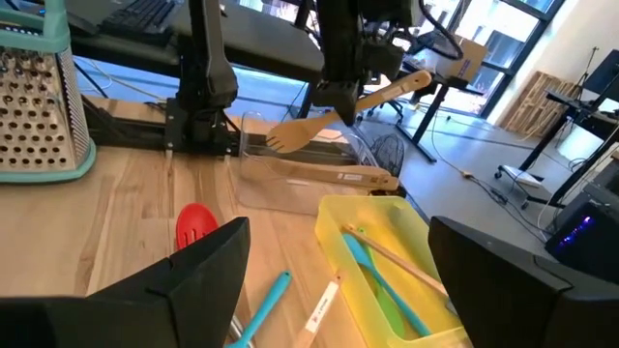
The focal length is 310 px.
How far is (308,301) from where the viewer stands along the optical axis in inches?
16.93

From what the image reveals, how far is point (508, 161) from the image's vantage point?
13.454 feet

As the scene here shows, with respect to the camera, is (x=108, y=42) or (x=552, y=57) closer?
(x=108, y=42)

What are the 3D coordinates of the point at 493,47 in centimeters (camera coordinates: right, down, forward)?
(271.4, -192.7, 474.0)

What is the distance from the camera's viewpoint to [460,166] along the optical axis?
3.461 meters

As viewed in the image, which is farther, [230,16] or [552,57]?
[552,57]

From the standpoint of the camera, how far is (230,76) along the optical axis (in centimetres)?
56.4

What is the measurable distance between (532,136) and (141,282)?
676.8cm

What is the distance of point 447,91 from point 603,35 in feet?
10.686

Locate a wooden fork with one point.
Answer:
(301, 132)

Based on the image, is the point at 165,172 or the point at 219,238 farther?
the point at 165,172

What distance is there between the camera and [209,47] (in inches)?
20.45

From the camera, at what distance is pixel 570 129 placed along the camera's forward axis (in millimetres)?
3815

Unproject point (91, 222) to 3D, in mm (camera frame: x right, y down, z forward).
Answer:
(-302, 66, 416)

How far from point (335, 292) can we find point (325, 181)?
7.80 inches

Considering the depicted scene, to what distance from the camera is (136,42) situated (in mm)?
808

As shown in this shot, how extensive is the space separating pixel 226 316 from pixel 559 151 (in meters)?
4.992

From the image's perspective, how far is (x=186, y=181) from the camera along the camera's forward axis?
54.4 cm
